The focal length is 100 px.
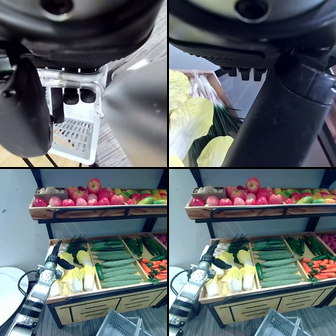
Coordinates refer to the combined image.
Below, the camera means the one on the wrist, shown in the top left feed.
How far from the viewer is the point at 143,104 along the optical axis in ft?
0.404

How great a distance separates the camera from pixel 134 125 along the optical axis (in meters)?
0.117

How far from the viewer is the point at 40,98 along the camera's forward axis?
0.059 metres

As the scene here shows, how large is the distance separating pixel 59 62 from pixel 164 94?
113 millimetres

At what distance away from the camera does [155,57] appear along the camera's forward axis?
1.952 ft

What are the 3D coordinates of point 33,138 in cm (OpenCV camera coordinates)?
(-2.9, 3.2, 5.9)

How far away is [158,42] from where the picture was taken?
1.908 feet

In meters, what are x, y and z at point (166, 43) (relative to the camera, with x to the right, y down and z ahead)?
(0.424, -0.205, 0.574)

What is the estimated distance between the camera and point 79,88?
9.9 centimetres

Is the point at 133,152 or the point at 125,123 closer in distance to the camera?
the point at 133,152

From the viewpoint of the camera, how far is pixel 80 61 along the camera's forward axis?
0.063 meters

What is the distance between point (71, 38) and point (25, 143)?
6.3 centimetres

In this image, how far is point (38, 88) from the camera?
0.058 metres

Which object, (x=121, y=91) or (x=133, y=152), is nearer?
(x=133, y=152)

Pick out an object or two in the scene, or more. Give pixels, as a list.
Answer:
- grey basket [76,137]

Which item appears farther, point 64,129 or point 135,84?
point 64,129

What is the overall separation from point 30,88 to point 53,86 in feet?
0.124

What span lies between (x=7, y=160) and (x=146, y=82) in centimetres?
39.5
